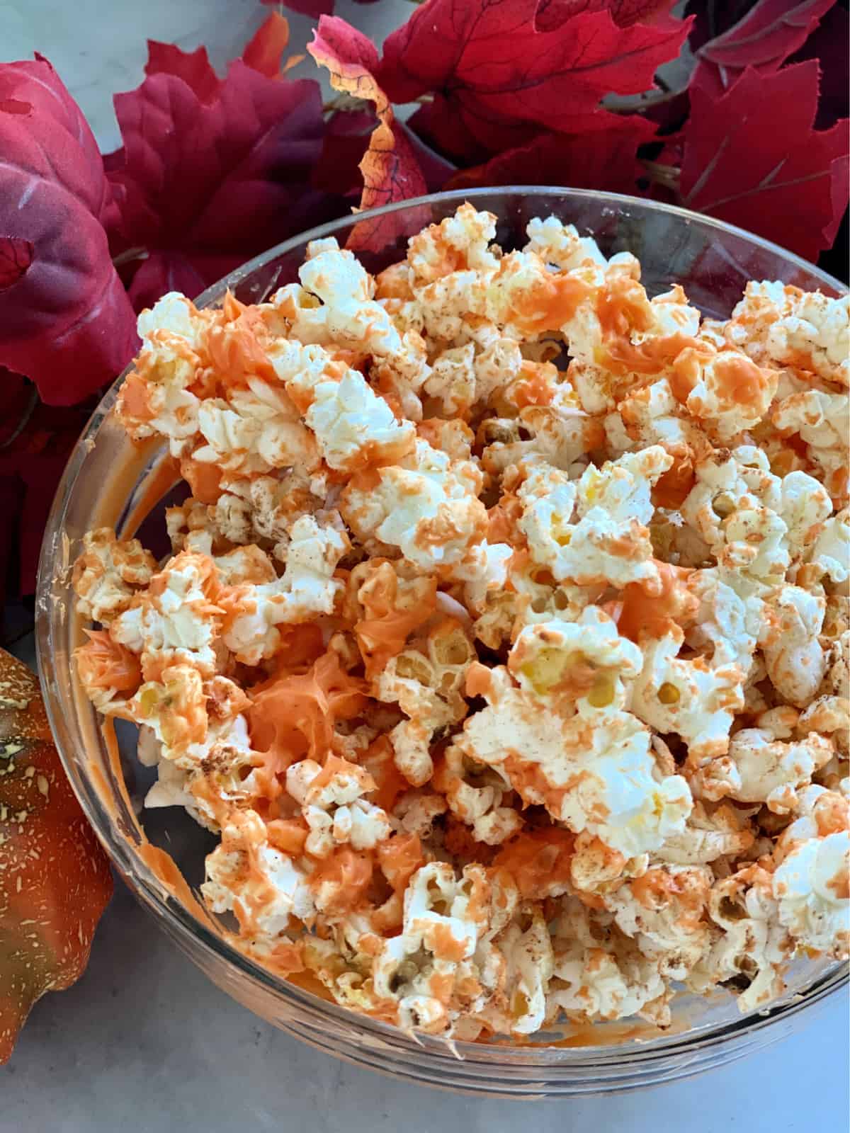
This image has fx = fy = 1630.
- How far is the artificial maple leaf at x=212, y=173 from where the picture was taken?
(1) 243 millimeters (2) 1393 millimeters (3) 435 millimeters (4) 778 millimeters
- 3
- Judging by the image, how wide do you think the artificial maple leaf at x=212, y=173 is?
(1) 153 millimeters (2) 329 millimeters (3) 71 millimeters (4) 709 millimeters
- 3
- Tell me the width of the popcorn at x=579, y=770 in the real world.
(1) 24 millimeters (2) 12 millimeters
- 1
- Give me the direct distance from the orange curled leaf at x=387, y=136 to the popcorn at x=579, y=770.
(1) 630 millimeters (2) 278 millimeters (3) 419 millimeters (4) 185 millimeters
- 4
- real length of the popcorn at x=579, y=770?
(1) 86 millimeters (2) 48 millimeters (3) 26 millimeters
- 2
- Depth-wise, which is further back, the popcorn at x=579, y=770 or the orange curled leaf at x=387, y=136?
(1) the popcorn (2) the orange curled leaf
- 2
